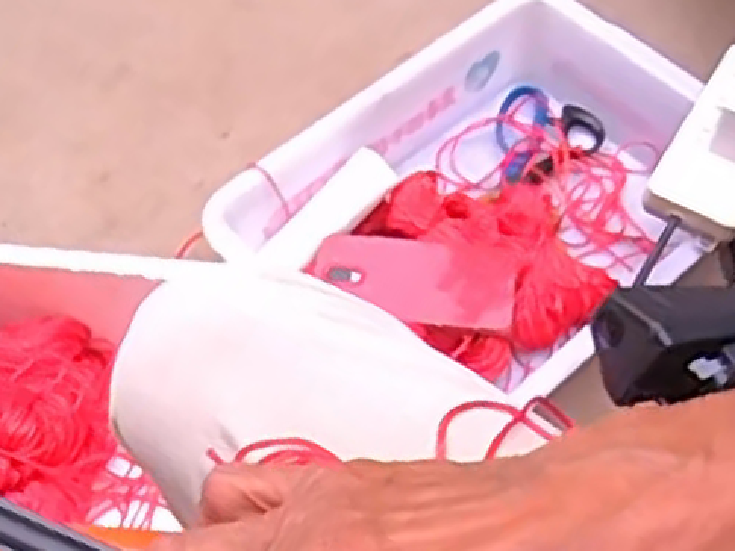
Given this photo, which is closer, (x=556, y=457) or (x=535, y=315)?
(x=556, y=457)

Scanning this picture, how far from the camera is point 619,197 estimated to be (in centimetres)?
101.0

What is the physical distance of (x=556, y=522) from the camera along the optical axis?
27.0 cm

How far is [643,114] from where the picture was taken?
1012 millimetres

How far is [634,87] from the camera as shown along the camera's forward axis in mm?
1008

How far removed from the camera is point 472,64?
1.02 metres

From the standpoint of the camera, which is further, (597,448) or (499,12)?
(499,12)

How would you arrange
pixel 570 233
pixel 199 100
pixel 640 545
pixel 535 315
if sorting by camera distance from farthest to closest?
pixel 199 100 > pixel 570 233 > pixel 535 315 > pixel 640 545

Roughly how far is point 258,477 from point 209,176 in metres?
0.74

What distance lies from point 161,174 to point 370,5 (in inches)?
12.81

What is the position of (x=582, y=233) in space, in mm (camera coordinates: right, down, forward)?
(194, -37, 985)

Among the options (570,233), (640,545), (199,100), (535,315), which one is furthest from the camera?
(199,100)

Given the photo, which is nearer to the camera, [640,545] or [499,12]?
[640,545]

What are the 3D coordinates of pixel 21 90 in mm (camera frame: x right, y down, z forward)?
(-349, -187, 1094)

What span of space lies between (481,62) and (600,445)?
783mm

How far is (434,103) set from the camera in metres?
1.03

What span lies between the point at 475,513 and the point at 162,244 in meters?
0.74

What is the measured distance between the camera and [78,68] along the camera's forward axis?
1.11 m

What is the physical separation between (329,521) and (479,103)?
2.661 feet

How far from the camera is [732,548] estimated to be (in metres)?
0.27

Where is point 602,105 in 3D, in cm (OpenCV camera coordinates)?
(22.3, -16.2, 104.5)

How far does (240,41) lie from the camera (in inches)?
45.35

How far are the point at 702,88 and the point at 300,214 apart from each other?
376 mm
